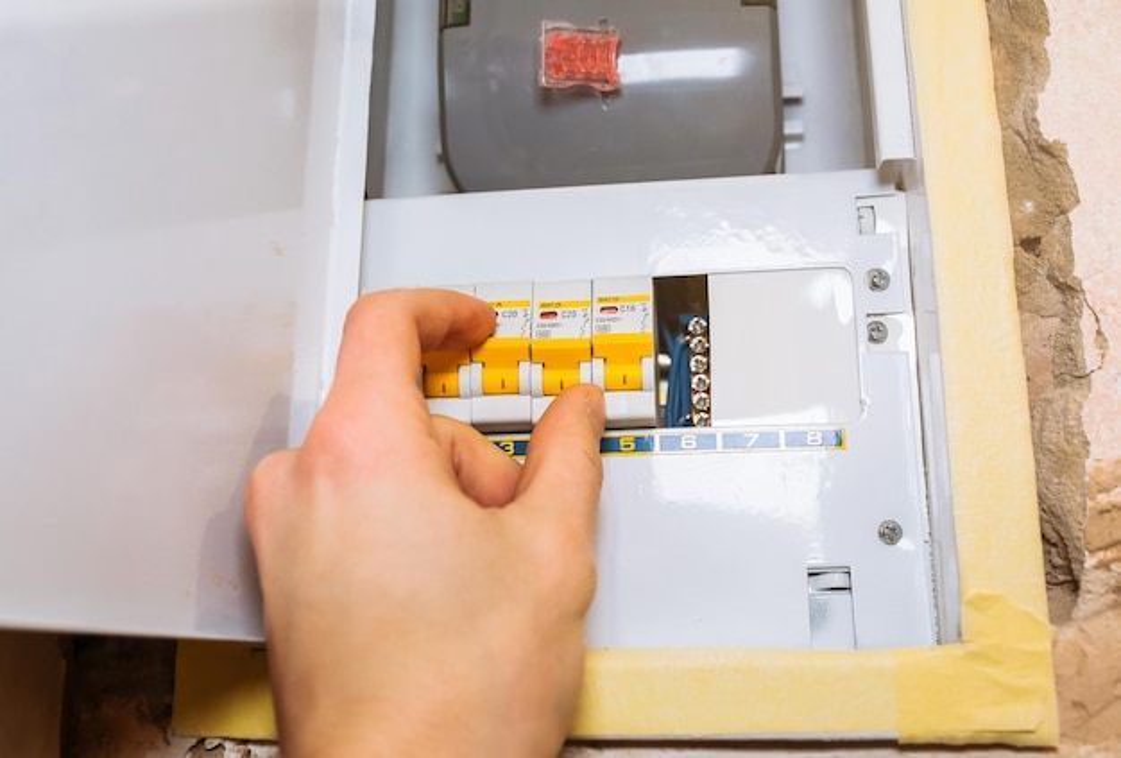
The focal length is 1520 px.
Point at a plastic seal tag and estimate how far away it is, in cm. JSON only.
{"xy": [579, 56], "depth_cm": 49.7}
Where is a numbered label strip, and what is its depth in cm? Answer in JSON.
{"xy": [695, 443], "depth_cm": 45.2}
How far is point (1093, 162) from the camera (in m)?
0.47
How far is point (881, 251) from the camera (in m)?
0.46
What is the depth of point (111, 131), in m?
0.36
